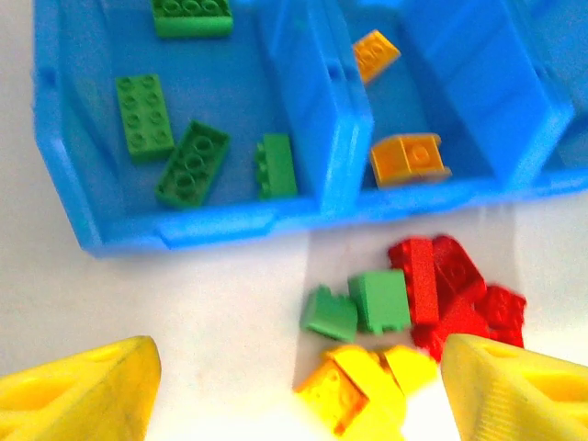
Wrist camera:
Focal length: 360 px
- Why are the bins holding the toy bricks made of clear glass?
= They aren't clear glass; the bins are opaque and blue.
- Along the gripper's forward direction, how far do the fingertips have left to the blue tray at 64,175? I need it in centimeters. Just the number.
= 9
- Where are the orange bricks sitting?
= in the middle blue bin
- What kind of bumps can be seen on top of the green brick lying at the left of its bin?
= It has round studs arranged in two rows.
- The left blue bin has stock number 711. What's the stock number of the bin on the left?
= 711
